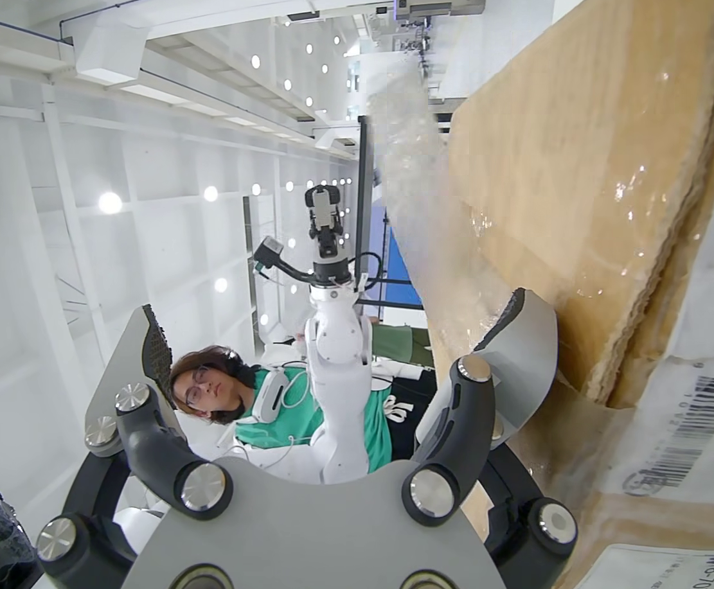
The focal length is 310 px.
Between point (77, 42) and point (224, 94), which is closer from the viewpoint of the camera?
point (77, 42)

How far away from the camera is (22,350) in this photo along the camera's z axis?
8.408ft

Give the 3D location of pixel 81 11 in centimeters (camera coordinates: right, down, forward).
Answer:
(-275.6, -285.1, 250.4)

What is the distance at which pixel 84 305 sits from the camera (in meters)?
3.026

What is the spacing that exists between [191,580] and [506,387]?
0.079 m

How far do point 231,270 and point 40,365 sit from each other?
252.8cm

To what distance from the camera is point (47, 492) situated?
2.773 m

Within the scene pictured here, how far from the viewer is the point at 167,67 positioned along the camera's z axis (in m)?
3.399

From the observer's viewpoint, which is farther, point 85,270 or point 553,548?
point 85,270

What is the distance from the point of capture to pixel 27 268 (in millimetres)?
2533

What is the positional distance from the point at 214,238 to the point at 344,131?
10.204 ft

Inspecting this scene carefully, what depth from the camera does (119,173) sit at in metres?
3.180

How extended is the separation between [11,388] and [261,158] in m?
4.356

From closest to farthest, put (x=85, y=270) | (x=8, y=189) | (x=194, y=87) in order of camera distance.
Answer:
(x=8, y=189) < (x=85, y=270) < (x=194, y=87)

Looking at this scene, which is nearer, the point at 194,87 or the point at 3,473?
the point at 3,473

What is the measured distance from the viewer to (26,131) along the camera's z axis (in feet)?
7.862

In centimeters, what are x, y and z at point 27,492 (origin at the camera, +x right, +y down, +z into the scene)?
(-320.8, 196.0, 261.2)

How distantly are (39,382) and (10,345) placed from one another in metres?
0.459

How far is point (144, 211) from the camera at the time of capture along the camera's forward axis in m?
3.466

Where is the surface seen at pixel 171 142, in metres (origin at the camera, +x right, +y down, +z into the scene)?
(-2.420, -1.953, 3.678)

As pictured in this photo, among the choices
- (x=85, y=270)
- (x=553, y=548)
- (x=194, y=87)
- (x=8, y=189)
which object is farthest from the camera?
(x=194, y=87)

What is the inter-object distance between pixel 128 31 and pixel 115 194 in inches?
65.89

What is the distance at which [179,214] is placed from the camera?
12.670ft
